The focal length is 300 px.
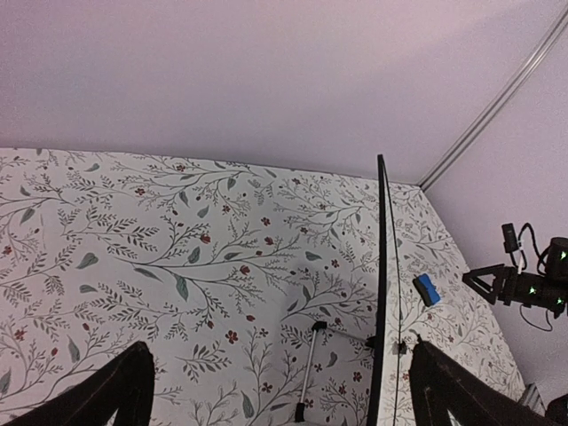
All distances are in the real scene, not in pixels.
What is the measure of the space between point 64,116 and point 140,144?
144 millimetres

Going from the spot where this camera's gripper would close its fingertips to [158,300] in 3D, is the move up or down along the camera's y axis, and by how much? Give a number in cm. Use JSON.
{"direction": "down", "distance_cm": 6.2}

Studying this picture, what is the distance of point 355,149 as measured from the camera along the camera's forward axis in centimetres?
68.2

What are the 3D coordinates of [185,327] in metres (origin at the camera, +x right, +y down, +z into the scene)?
(-0.117, 0.144, 0.339)

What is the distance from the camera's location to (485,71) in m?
0.585

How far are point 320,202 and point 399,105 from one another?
282 mm

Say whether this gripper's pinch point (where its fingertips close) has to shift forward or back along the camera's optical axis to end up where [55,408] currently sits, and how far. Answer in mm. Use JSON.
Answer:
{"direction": "back", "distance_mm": 46}

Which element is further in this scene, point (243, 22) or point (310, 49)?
point (310, 49)

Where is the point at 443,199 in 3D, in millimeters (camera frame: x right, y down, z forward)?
(519, -31, 875)

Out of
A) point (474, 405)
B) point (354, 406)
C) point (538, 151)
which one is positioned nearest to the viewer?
point (474, 405)

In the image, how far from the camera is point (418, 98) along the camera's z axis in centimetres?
60.3

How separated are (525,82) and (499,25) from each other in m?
0.257

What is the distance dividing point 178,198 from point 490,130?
2.807ft

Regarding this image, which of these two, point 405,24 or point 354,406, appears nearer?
point 354,406

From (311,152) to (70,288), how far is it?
0.520 m

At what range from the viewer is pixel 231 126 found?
0.518 meters

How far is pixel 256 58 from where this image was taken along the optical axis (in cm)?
42.7

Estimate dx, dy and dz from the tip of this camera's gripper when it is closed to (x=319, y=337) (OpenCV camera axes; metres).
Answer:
(0.056, 0.136, 0.318)

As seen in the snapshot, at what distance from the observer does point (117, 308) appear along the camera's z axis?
312 millimetres

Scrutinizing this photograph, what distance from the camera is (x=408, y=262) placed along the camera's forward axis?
24.42 inches

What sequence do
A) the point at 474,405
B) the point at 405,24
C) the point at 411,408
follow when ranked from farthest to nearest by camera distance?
the point at 405,24 → the point at 411,408 → the point at 474,405

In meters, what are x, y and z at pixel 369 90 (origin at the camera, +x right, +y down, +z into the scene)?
(0.173, -0.233, 0.546)

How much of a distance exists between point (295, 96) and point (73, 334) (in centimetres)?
49.2

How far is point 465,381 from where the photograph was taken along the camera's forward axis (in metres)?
0.063

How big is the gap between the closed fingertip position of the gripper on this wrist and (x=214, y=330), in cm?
29.1

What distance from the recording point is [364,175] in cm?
78.3

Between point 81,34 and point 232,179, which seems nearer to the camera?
point 81,34
